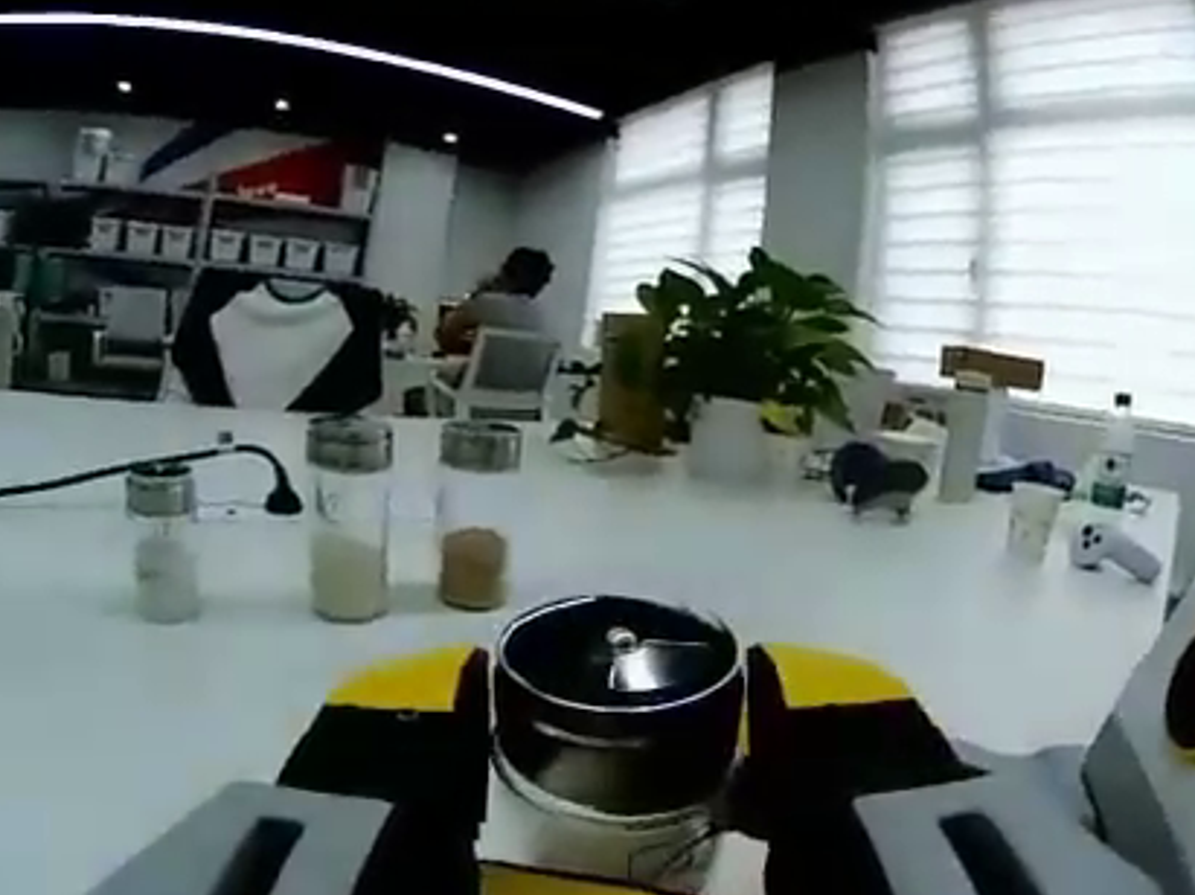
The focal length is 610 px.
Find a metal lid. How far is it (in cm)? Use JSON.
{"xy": [344, 443], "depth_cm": 32.3}
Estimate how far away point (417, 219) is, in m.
4.91
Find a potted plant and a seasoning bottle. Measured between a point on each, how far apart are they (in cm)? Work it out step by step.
Potted plant: pixel (757, 341), depth ≈ 86.0 cm
Seasoning bottle: pixel (478, 451), depth ≈ 37.7 cm
Gap in the image plane ≈ 30.0 cm
Depth gap = 86.0 - 37.7 = 48.3 cm
Straight-line distance = sqrt(gap in the image plane^2 + depth gap^2) = sqrt(30.0^2 + 48.3^2) = 56.9 cm
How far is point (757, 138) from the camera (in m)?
3.14
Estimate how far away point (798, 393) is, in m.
0.90
